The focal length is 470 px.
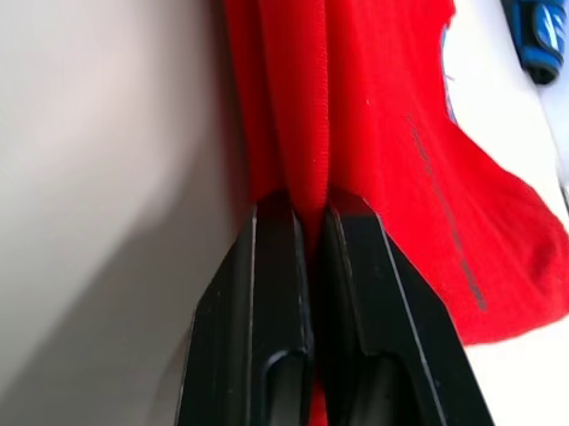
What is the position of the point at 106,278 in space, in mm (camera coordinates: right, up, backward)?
(-29, -11, -77)

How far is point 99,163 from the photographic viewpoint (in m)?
0.079

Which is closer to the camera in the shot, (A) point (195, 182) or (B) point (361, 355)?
(B) point (361, 355)

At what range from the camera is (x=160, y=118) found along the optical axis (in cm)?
8.9

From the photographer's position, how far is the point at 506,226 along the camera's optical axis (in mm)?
231

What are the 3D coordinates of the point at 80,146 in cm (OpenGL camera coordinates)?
(-3.4, 1.1, -7.7)

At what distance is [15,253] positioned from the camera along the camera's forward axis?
2.69 inches

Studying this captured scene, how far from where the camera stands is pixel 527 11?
611 millimetres

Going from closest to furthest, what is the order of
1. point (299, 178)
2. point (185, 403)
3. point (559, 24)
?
point (185, 403) < point (299, 178) < point (559, 24)

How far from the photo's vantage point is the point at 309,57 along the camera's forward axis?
0.081 metres

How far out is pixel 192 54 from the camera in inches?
3.85

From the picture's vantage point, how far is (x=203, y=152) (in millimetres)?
95

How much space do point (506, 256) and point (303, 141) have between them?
0.549 feet

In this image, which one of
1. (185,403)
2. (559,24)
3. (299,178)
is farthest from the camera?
(559,24)

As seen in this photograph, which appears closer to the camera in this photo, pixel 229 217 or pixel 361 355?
pixel 361 355

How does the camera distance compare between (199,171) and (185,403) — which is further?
(199,171)

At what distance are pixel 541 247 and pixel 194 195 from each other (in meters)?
0.210

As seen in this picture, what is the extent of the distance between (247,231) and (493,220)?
7.18 inches

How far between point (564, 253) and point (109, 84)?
244 mm

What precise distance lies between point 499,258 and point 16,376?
0.191 meters

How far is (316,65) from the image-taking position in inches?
3.21

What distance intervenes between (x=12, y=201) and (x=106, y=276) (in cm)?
1.8

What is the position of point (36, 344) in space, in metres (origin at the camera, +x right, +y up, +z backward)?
(-0.036, -0.019, -0.069)
